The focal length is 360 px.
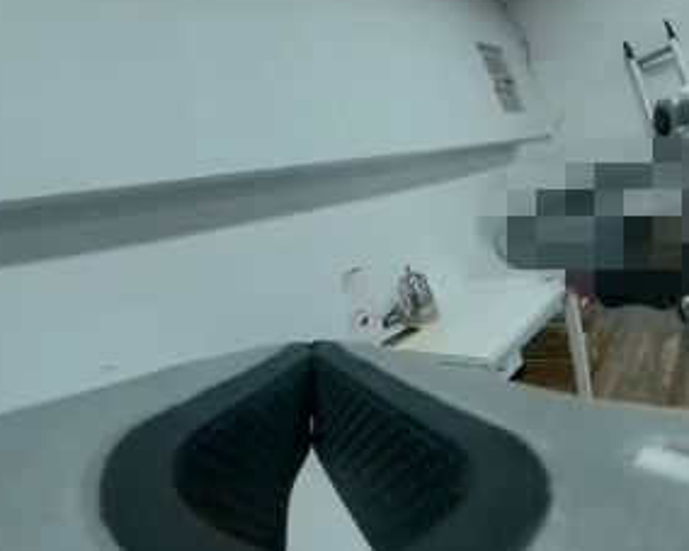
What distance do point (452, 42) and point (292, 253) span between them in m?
1.74

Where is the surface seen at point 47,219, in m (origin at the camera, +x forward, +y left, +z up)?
(0.845, 0.828, 0.109)

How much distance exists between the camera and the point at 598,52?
7.511 ft

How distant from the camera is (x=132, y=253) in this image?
1000mm

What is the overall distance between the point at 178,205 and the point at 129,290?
30.3 cm

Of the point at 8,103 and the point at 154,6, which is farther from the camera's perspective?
the point at 154,6

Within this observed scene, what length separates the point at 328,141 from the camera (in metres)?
1.28

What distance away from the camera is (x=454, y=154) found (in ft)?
6.72

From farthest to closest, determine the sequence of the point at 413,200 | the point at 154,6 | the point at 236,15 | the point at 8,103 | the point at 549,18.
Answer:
the point at 549,18 → the point at 413,200 → the point at 236,15 → the point at 154,6 → the point at 8,103

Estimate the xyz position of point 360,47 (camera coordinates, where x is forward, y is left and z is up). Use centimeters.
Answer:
(143.7, -8.6, 101.8)

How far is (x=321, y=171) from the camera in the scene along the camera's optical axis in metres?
1.44

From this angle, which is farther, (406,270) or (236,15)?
(406,270)

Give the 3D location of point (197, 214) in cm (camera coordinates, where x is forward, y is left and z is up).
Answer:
(112.5, 47.5, 18.2)

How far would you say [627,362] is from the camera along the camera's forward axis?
6.439 feet

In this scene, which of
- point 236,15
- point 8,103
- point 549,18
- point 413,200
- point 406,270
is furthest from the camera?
point 549,18

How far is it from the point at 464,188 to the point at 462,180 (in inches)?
1.78

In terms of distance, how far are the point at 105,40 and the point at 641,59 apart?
3362 millimetres

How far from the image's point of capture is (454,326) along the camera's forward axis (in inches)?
54.14

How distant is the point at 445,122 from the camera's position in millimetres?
1769

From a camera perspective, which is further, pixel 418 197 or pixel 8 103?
pixel 418 197

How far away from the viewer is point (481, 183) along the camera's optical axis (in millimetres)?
2190

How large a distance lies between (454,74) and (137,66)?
1.77m

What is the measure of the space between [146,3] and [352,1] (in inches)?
40.48
